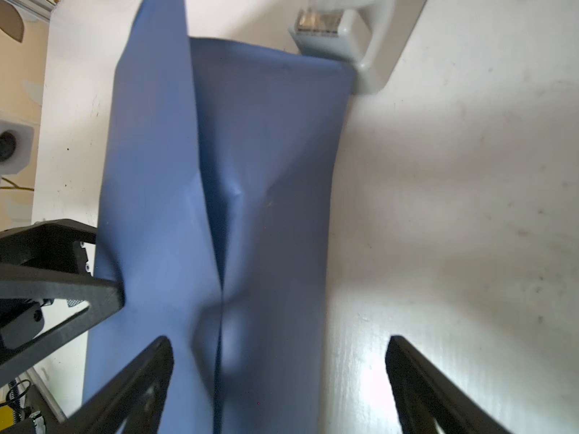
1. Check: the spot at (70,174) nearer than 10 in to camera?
no
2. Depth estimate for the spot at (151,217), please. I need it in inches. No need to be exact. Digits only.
4
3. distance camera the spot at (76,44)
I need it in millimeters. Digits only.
412
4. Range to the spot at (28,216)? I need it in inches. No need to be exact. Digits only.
22
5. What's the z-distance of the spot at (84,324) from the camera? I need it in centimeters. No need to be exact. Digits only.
14
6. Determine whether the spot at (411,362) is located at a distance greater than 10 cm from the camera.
no
